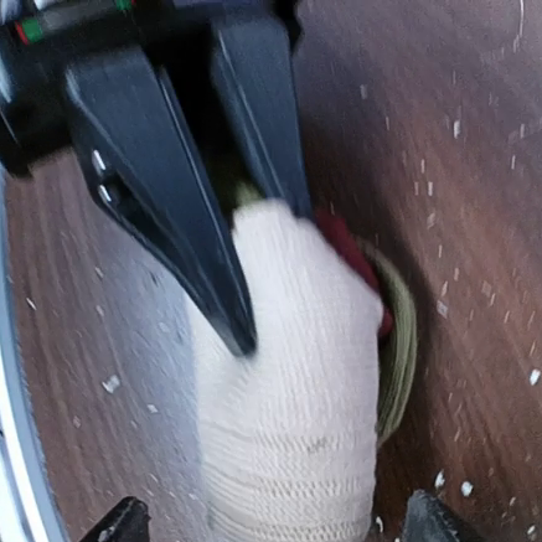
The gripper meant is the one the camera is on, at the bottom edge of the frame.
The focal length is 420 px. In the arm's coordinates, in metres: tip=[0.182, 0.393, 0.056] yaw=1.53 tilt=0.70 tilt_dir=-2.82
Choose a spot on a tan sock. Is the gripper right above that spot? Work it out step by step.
Tan sock: pixel (285, 412)
Where the gripper would land: (277, 520)
Error right in the picture ≈ 0.005 m
Error up in the picture ≈ 0.027 m
Picture right, in the arm's axes = (cos(yaw), sin(yaw)) = (cos(1.53), sin(1.53)) = (0.041, 0.999)
Picture up, in the arm's axes = (-sin(yaw), cos(yaw)) = (-0.999, 0.041)
Move = error right * picture right + error up * picture up = 0.005 * (0.041, 0.999) + 0.027 * (-0.999, 0.041) = (-0.027, 0.006) m
Target = tip + move = (0.182, 0.393) + (-0.027, 0.006) = (0.155, 0.399) m
Distance to move = sqrt((-0.027)^2 + 0.006^2) = 0.028 m
Lined up (within 0.02 m)? 0.028 >= 0.02, so no
